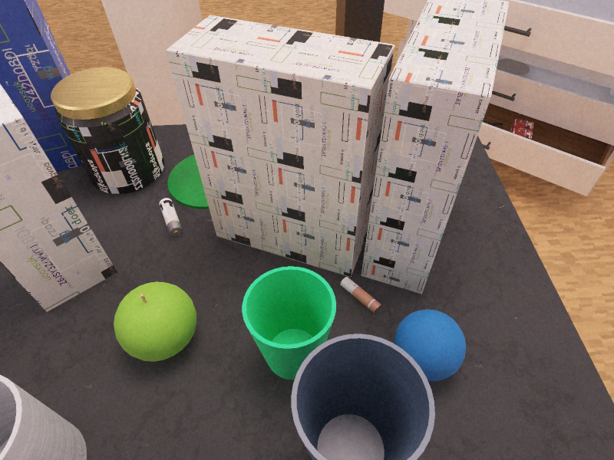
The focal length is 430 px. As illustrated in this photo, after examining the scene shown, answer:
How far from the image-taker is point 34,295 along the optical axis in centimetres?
38.7

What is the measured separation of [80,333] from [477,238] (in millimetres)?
407

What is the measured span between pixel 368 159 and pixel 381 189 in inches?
1.01

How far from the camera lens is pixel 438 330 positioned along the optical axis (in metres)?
0.327

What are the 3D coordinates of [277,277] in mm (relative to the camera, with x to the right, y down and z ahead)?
(-24, 38, 339)

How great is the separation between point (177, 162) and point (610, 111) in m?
1.309

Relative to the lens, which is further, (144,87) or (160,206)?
(144,87)

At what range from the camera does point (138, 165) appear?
1.603 feet

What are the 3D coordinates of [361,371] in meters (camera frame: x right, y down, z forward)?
(0.037, 0.097, 0.292)

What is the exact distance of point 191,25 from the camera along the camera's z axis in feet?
5.019

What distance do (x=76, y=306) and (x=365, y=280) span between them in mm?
283

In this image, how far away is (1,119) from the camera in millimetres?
293

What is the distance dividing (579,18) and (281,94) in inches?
43.32

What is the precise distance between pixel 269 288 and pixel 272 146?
0.372 ft

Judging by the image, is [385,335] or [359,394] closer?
[359,394]

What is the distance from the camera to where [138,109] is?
0.460m

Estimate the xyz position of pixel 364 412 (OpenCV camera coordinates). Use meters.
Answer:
(0.044, 0.141, 0.329)

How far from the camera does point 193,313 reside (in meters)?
0.364

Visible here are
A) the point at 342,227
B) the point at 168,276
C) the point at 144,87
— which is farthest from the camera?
the point at 144,87

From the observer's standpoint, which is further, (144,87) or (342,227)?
(144,87)

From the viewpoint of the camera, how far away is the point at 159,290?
1.154ft

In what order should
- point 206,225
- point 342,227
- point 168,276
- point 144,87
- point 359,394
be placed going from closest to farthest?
1. point 359,394
2. point 342,227
3. point 168,276
4. point 206,225
5. point 144,87

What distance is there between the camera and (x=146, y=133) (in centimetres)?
48.3
